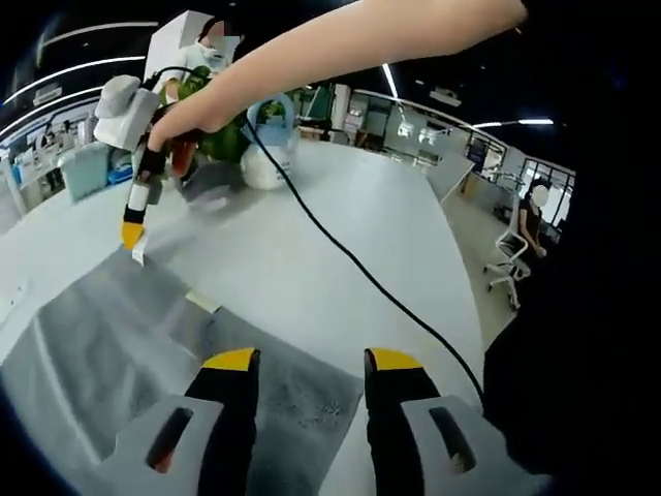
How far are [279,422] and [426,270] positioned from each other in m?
0.28

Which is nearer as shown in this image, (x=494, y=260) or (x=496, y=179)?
(x=494, y=260)

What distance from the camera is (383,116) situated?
524.6 cm

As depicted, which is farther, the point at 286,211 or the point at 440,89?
the point at 440,89

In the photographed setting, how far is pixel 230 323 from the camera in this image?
0.574 ft

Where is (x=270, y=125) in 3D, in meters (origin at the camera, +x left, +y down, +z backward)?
(0.098, -0.245, -0.372)

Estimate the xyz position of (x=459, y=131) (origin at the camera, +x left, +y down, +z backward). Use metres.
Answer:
(-3.907, -3.337, -4.551)

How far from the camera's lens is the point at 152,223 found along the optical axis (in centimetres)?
27.5

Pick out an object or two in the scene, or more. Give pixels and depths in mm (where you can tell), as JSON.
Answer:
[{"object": "potted plant", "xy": [212, 144], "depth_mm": 339}, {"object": "towel", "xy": [113, 331]}]

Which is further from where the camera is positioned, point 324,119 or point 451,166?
point 324,119

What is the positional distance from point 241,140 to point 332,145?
1044 millimetres

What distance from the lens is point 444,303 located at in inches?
9.54

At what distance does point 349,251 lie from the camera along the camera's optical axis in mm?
300

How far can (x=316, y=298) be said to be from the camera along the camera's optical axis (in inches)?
8.69

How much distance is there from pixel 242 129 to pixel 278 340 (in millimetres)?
359

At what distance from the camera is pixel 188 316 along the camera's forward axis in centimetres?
16.8

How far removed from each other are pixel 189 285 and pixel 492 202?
233.65 inches

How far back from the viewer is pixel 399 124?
16.961 feet
